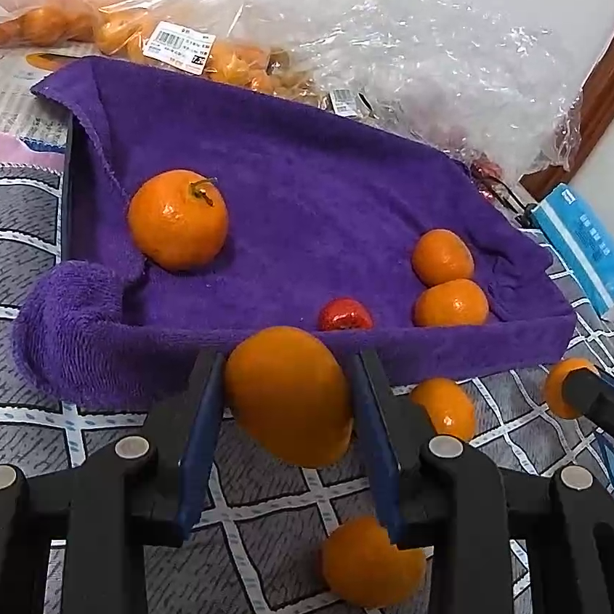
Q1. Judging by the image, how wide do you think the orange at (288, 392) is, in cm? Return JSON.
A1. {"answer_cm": 3.0}

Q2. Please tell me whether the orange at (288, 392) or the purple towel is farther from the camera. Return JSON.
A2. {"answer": "purple towel"}

